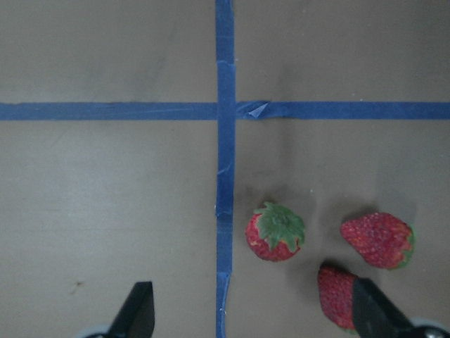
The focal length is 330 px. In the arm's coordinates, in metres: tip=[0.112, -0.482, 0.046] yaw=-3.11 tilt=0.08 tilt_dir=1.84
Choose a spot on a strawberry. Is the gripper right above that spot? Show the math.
Strawberry: pixel (274, 232)
Where the gripper would land: (244, 248)
Gap right in the image: about 0.015 m
Gap up in the image: about 0.021 m
Image right, in the arm's axes = (cos(yaw), sin(yaw)) = (cos(-3.11), sin(-3.11)) = (-1.000, -0.032)
Image up, in the arm's axes = (-sin(yaw), cos(yaw)) = (0.032, -1.000)
Move = gap right * image right + gap up * image up = 0.015 * (-1.000, -0.032) + 0.021 * (0.032, -1.000) = (-0.014, -0.021) m
Target = tip + move = (0.112, -0.482) + (-0.014, -0.021) = (0.098, -0.503) m
Distance to move = sqrt((-0.014)^2 + (-0.021)^2) = 0.025 m
Lined up (within 0.02 m)? 0.025 >= 0.02, so no
